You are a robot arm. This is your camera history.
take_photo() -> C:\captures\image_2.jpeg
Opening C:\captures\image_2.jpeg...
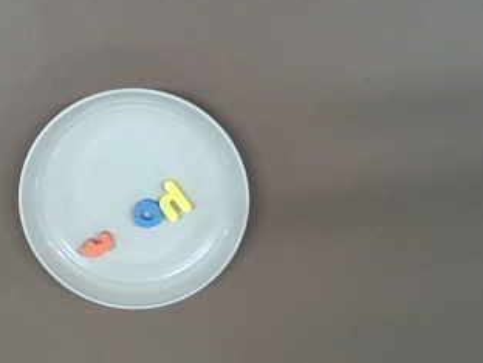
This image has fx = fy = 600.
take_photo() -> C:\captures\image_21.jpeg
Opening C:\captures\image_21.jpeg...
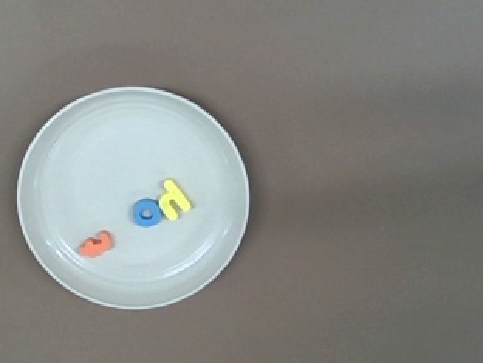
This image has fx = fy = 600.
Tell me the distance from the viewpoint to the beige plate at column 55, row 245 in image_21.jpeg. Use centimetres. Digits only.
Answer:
54
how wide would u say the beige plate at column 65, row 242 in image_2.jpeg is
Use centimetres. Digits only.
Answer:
20
